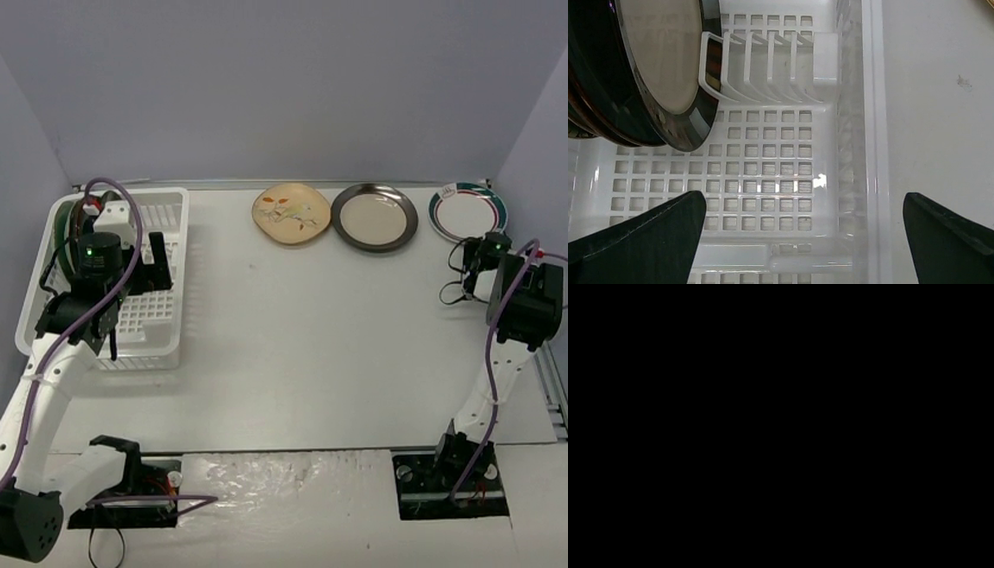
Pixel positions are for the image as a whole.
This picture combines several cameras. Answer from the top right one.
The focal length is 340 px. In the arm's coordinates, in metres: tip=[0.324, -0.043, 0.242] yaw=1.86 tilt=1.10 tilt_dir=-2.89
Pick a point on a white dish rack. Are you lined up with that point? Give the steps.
White dish rack: at (760, 172)
Going straight down, the gripper lands at: (797, 219)
Gap right in the picture: about -0.041 m
Gap up in the picture: about 0.050 m
Picture right, in the arm's axes = (cos(yaw), sin(yaw)) = (cos(1.86), sin(1.86)) = (-0.285, 0.958)
Picture up, in the arm's axes = (-sin(yaw), cos(yaw)) = (-0.958, -0.285)
Move = gap right * picture right + gap up * picture up = -0.041 * (-0.285, 0.958) + 0.050 * (-0.958, -0.285) = (-0.036, -0.054) m
New position = tip + move = (0.324, -0.043) + (-0.036, -0.054) = (0.288, -0.097) m
Length of the move = sqrt((-0.036)^2 + (-0.054)^2) = 0.065 m
Lined up (within 0.02 m)? 0.065 >= 0.02, so no
